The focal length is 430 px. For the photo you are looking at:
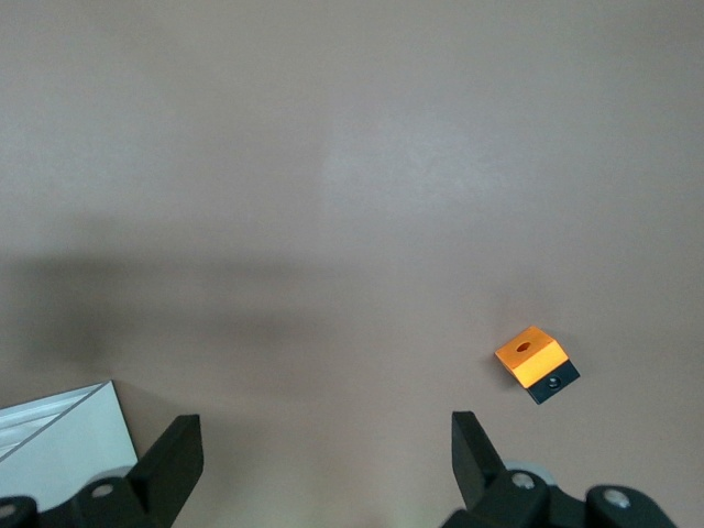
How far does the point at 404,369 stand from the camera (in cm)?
64.7

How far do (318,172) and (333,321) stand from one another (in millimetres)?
219

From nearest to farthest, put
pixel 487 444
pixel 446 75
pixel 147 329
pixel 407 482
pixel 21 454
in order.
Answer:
pixel 487 444 → pixel 21 454 → pixel 446 75 → pixel 147 329 → pixel 407 482

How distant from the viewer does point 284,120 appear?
592mm

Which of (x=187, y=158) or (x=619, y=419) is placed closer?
(x=187, y=158)

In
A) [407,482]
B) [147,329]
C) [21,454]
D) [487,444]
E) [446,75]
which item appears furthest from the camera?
[407,482]

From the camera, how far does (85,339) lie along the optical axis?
635 millimetres

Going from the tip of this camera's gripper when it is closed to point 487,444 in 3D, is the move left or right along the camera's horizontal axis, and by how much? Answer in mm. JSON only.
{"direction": "right", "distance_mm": 50}

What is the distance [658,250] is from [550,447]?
34.3cm

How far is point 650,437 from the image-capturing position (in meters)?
0.668

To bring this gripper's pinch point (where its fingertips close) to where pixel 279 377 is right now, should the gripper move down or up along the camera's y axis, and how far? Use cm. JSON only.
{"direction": "down", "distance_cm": 11.1}

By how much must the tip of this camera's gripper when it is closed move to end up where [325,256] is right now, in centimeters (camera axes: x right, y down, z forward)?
(-3.2, -7.3, 45.7)

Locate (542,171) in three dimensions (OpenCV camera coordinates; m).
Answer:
(0.269, -0.135, 0.605)

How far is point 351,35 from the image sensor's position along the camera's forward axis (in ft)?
1.885

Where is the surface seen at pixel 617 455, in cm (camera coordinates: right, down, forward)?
(42.0, 30.4, 67.3)

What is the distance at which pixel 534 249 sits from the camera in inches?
24.49

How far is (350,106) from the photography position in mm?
589

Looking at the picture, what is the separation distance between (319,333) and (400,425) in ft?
0.636

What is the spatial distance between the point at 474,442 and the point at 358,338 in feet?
1.699

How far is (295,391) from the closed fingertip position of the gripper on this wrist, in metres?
0.510

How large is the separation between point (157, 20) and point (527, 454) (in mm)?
838

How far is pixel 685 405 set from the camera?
0.660 metres

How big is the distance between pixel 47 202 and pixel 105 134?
131 mm

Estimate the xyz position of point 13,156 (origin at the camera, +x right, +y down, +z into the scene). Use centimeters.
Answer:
(-48.1, -15.4, 59.5)

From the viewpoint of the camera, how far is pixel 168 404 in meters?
0.651

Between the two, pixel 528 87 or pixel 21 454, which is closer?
pixel 21 454
